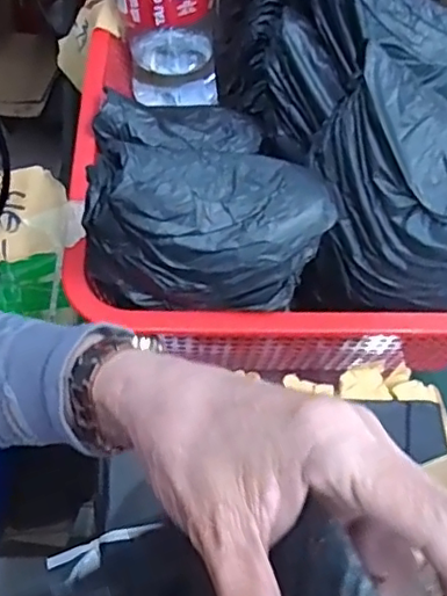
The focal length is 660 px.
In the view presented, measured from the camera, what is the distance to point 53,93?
1344mm

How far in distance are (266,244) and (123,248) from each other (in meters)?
0.090

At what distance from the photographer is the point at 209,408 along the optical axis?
217 millimetres

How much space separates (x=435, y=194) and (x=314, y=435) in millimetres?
276

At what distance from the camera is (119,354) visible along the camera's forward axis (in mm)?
255

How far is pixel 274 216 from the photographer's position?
0.418 meters

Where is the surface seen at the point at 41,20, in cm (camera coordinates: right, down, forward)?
(-41.6, -63.6, 146.0)

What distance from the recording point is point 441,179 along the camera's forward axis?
42.6cm

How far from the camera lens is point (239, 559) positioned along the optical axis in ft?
0.658

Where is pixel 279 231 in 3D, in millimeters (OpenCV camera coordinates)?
(35, -43, 417)

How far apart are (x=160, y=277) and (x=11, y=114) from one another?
3.496 feet

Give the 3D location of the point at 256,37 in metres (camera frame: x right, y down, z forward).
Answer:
(0.028, -0.226, 0.558)

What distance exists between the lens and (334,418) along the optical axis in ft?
0.650

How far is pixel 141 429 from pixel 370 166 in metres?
0.276

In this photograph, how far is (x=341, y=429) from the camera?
0.196m

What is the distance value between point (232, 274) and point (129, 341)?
168mm

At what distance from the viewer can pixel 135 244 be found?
16.34 inches
